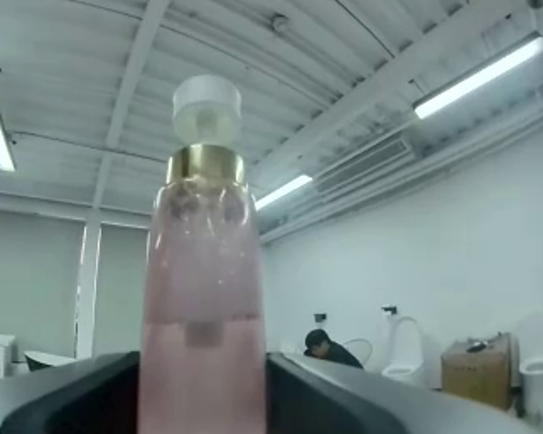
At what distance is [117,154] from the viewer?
210.8 cm

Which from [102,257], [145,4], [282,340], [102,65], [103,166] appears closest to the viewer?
[145,4]

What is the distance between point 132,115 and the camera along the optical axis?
78.76 inches

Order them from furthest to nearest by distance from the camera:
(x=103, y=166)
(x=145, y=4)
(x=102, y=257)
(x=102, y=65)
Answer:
(x=102, y=257), (x=103, y=166), (x=102, y=65), (x=145, y=4)

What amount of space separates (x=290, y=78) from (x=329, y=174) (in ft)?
4.967

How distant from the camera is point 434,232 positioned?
3.005 metres

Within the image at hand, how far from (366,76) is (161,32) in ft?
5.429

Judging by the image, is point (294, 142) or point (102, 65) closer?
point (102, 65)

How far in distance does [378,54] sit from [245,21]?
42.47 inches

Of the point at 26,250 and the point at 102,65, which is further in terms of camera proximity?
the point at 26,250

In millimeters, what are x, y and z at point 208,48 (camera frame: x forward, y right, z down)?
(1593, -389, -1208)

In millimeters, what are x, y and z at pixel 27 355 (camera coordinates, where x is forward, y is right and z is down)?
(1652, -2499, 1495)

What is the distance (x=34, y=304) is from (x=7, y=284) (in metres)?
0.473

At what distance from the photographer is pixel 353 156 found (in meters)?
2.805

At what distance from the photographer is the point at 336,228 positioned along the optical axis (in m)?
4.092

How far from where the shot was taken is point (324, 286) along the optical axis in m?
4.086

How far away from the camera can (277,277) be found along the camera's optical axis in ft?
15.904

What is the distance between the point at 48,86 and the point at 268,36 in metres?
1.768

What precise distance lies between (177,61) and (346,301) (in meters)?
3.675

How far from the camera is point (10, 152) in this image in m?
1.520

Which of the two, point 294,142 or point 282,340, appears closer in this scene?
point 294,142

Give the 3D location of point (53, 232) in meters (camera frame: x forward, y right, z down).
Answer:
(2.735, -3.067, 0.183)

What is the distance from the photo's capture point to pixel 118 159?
2536mm
